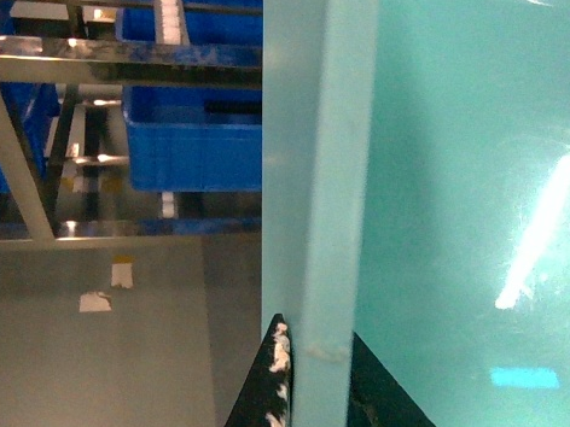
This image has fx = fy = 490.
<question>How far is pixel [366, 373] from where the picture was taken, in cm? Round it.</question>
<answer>8 centimetres</answer>
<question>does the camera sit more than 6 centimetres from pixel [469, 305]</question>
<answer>yes</answer>
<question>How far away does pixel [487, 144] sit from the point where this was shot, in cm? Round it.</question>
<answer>15 centimetres</answer>
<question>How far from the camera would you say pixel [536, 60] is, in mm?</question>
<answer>148 millimetres</answer>
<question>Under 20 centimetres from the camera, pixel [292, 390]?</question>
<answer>yes</answer>
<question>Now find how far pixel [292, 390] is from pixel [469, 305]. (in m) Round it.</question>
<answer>0.10 metres</answer>
